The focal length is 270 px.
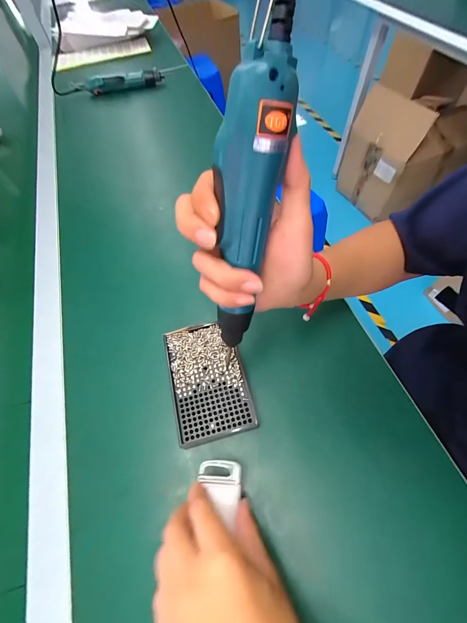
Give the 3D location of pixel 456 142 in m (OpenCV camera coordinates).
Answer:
(0.904, -0.683, 1.081)

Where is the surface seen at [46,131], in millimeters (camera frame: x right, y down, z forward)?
(-520, -499, 739)

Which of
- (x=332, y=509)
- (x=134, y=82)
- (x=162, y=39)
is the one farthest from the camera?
(x=162, y=39)

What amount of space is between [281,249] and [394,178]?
4.100ft

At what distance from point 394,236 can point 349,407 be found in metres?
0.223

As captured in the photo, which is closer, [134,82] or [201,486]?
[201,486]

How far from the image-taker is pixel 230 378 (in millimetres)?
325

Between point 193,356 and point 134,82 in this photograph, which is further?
point 134,82

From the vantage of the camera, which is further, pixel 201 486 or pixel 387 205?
pixel 387 205

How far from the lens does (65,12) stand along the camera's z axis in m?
0.929

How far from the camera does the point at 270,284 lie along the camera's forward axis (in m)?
0.218

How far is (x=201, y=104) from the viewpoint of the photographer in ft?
2.608

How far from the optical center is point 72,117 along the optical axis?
2.475 feet

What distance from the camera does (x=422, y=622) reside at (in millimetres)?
257

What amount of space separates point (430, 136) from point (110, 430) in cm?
140.2

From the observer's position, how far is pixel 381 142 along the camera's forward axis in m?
1.097

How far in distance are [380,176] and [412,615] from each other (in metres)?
1.354

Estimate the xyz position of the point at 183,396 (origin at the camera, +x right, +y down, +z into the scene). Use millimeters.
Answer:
(-60, 102, 320)

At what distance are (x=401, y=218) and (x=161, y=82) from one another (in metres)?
0.803

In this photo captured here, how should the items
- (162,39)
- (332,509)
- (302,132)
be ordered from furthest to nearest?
(302,132), (162,39), (332,509)

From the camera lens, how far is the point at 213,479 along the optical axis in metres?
0.256

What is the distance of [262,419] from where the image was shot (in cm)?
32.0

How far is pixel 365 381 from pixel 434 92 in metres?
1.551
